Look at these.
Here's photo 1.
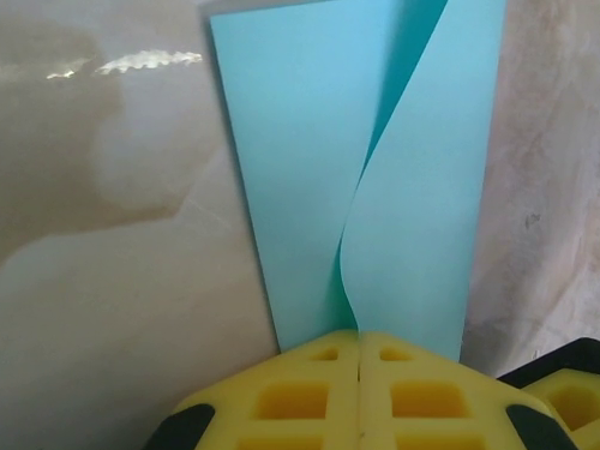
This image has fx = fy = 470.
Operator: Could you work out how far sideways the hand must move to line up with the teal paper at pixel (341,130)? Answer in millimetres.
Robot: left: 3 millimetres
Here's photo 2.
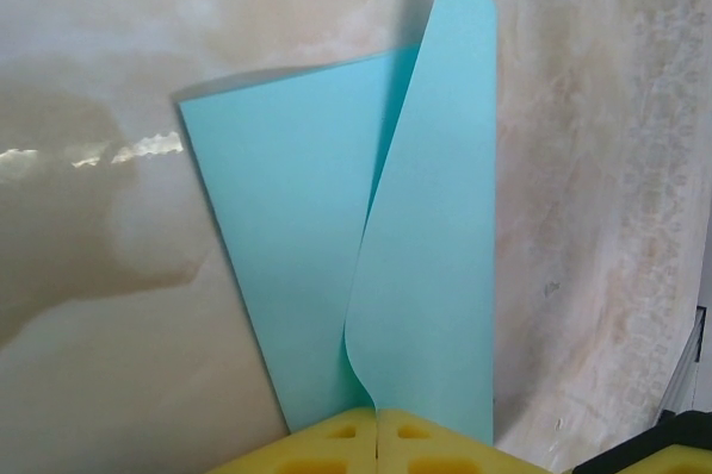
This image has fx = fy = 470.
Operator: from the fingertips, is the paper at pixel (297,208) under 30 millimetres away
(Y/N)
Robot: N
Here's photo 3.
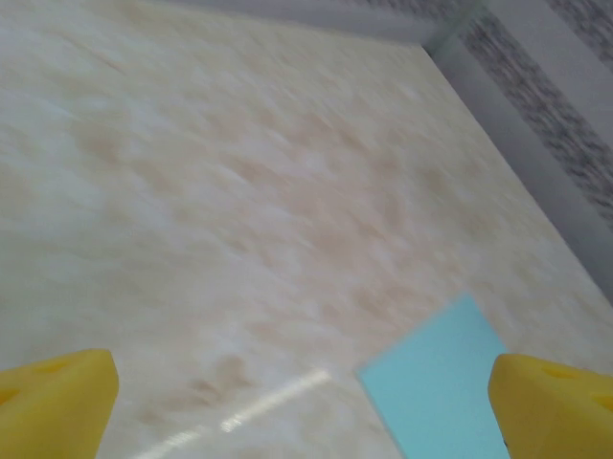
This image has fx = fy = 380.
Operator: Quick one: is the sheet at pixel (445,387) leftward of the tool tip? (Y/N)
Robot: N
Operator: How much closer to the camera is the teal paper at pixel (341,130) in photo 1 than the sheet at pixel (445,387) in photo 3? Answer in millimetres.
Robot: 265 millimetres
